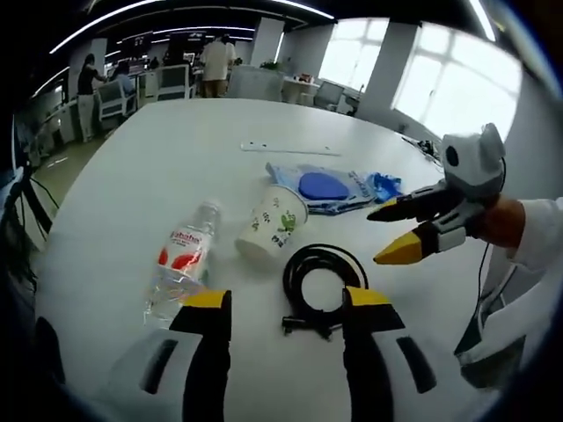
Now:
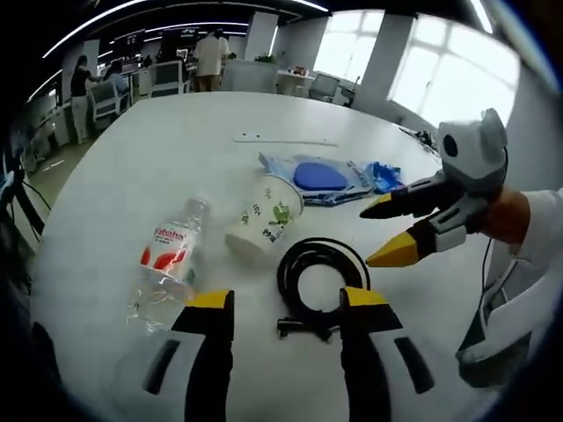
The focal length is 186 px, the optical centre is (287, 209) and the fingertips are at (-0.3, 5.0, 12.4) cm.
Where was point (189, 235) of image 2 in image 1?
[204, 238]
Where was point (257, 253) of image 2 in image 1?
[265, 257]
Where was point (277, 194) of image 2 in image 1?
[284, 203]
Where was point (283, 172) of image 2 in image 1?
[289, 182]
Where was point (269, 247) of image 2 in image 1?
[277, 251]
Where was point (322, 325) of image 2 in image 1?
[323, 324]
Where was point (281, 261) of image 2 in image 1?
[287, 264]
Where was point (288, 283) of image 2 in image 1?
[292, 284]
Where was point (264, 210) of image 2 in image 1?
[273, 218]
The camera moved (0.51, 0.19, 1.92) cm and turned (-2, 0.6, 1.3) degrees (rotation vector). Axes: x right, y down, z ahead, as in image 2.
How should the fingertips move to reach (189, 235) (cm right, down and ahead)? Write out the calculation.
Match in image 1: (204, 238)
Lens distortion: too large to triangulate
Estimated depth: about 14.8 cm
Right of the camera: about -8.7 cm
Down from the camera: about 2.3 cm
Offset = (right, down, depth) - fingertips = (-8.7, 2.3, 14.8) - (-0.3, 5.0, 12.4) = (-8.4, -2.7, 2.4) cm
Between the fingers? no
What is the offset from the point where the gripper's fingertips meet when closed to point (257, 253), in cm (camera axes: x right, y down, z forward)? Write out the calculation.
Match in image 1: (265, 257)
Lens distortion: small
Corrected for the turn = (265, 257) rotated by (2, -0.6, -1.3) degrees = (264, 251)
Shift in x = 264 - 257 = 7 px, too small to triangulate
Estimated depth: about 17.2 cm
Right of the camera: about -2.9 cm
Down from the camera: about 4.2 cm
Offset = (right, down, depth) - fingertips = (-2.9, 4.2, 17.2) - (-0.3, 5.0, 12.4) = (-2.6, -0.8, 4.8) cm
Between the fingers? no
